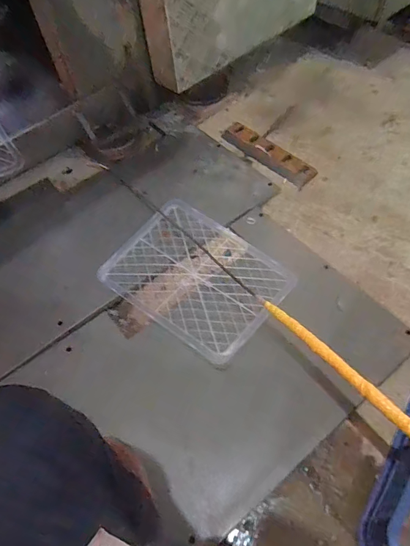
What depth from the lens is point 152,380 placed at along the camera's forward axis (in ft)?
2.739

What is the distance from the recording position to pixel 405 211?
3.540 ft

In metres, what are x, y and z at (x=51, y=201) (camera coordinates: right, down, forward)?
(-0.449, -0.210, 1.148)

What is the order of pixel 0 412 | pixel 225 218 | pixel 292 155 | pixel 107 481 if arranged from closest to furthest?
1. pixel 0 412
2. pixel 107 481
3. pixel 225 218
4. pixel 292 155

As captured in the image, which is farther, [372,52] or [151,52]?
[372,52]

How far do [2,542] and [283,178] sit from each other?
1048 millimetres

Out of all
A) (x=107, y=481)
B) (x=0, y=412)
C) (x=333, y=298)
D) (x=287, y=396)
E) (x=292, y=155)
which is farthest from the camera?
(x=292, y=155)

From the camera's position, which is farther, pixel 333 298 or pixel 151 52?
pixel 151 52

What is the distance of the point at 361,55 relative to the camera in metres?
1.566

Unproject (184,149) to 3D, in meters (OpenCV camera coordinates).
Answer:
(-0.065, -0.392, 1.248)

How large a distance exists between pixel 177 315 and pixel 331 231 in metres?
0.474

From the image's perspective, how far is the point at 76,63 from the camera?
114.9 cm

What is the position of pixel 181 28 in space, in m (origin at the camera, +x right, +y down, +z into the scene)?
(-0.063, -0.656, 1.051)

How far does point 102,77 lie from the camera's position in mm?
1197

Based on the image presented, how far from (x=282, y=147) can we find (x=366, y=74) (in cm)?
50.7

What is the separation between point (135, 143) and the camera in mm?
1256

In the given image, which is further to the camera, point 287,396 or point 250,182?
point 250,182

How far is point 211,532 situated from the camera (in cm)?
68.6

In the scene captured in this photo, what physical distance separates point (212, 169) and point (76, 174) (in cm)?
43.3

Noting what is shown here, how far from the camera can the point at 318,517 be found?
0.711 metres

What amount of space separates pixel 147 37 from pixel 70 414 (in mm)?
1079

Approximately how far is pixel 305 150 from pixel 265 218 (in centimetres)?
33.8

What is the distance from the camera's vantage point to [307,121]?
131.3cm
